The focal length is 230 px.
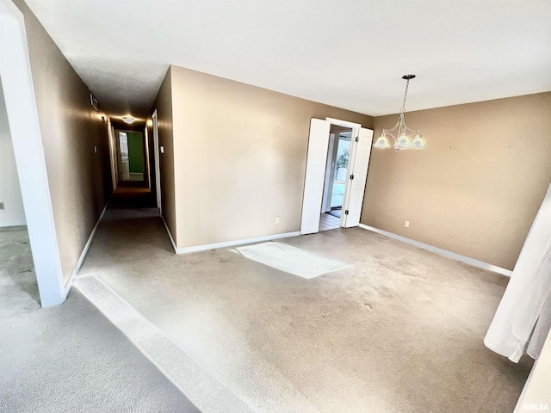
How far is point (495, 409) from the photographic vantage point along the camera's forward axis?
1375mm

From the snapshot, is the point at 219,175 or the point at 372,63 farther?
the point at 219,175

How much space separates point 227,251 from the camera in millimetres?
3363

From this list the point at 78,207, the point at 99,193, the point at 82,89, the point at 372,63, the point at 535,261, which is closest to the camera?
the point at 535,261

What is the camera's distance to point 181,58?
8.23ft

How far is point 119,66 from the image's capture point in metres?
2.84

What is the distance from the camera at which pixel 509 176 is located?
10.2 feet

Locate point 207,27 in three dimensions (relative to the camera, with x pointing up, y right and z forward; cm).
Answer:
(147, -55, 186)

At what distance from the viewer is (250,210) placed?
145 inches

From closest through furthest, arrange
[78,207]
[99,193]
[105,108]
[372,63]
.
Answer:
1. [372,63]
2. [78,207]
3. [99,193]
4. [105,108]

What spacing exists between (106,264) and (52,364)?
1488mm

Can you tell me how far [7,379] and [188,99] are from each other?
112 inches

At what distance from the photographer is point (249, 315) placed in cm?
204

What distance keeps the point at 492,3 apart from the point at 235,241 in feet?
11.5

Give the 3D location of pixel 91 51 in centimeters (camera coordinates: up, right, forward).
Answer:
(166, -196, 242)

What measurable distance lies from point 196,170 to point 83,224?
164cm

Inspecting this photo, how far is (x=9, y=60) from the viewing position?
155cm

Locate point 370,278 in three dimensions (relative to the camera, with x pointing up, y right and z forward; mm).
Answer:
(-901, 1192, 2846)

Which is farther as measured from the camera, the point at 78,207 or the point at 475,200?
the point at 475,200

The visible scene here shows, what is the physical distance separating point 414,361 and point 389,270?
5.07 feet

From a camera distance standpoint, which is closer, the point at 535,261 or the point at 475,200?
the point at 535,261

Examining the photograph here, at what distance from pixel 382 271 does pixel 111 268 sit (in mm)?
3407

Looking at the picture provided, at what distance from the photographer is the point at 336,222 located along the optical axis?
215 inches
